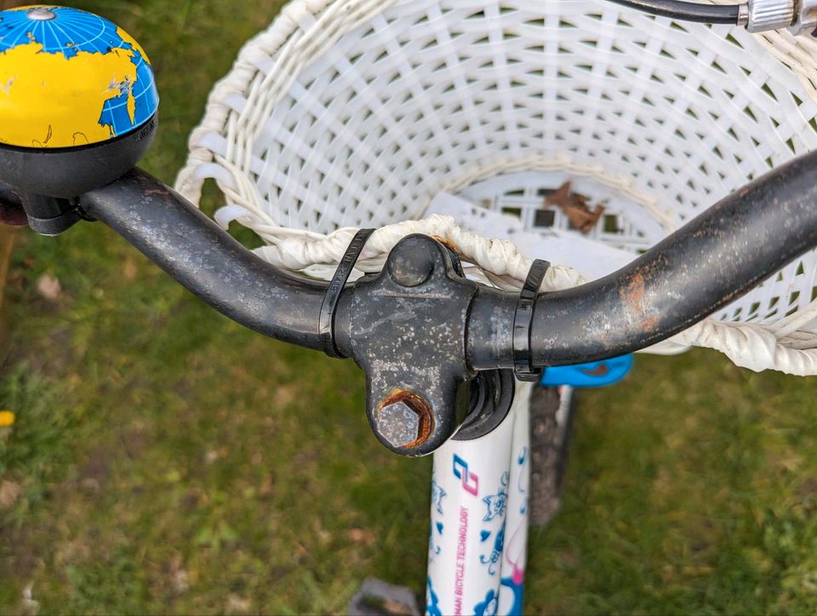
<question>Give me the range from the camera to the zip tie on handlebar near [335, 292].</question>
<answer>0.381 m</answer>
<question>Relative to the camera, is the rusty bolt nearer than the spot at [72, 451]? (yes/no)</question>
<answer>yes</answer>
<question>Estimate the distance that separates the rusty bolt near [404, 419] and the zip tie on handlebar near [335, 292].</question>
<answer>0.049 m</answer>
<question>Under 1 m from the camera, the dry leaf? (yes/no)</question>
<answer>yes</answer>
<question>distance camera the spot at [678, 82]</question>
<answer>0.566 m</answer>
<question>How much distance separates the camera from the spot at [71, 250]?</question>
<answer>0.760 m</answer>
